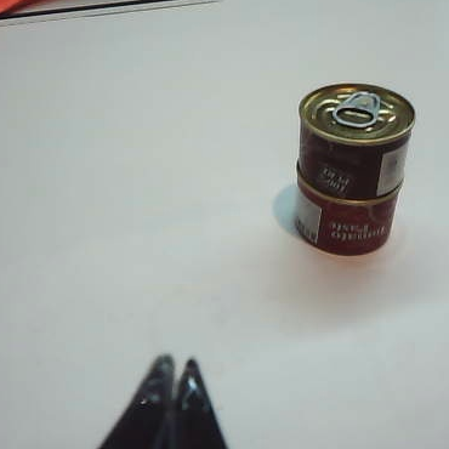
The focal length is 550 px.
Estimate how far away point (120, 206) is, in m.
0.318
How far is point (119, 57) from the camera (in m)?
0.476
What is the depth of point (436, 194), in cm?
32.4
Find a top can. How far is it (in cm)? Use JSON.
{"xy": [354, 114], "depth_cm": 26.2}
